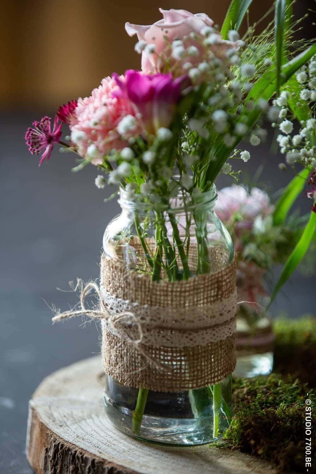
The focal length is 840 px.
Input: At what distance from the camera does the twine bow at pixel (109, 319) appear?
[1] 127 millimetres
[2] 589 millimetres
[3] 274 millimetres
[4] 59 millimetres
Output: 2
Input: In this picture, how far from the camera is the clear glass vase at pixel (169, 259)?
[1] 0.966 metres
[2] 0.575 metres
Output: 2
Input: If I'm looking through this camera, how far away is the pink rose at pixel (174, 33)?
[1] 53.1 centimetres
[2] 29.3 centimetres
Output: 1
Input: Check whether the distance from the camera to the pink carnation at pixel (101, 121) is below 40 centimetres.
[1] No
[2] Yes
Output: 1
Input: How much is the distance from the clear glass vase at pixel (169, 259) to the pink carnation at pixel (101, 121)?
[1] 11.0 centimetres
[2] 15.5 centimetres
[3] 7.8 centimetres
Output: 1
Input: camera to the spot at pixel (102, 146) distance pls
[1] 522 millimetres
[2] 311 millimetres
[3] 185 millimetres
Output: 1
